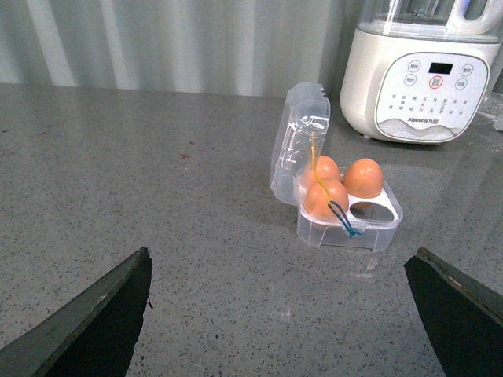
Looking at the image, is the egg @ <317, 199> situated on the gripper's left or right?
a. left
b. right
b.
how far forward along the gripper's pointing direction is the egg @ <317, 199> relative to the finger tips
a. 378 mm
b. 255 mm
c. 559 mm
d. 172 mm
d.
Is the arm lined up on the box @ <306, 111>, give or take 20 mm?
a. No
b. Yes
a.
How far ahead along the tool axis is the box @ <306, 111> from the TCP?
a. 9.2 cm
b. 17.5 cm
b.
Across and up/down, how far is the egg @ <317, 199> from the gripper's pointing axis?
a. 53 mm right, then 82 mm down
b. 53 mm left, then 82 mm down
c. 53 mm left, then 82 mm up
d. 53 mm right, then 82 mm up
a.
